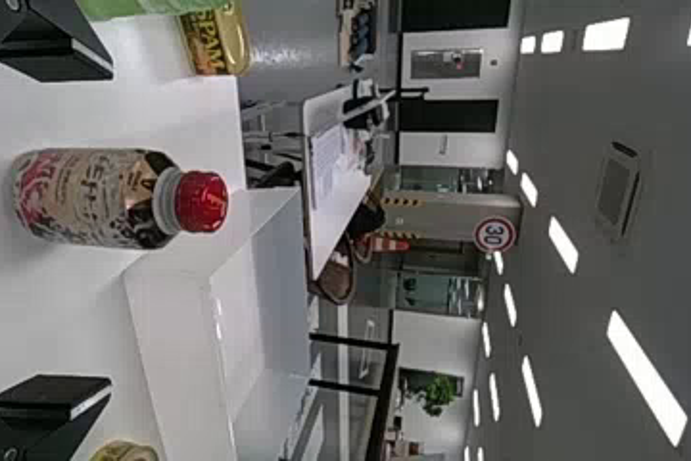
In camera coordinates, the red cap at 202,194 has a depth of 244 mm.
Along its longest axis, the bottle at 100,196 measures 135 mm.
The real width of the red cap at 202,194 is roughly 31 mm.
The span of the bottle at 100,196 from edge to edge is 58 mm.
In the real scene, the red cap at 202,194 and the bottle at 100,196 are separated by 58 mm, point to point.
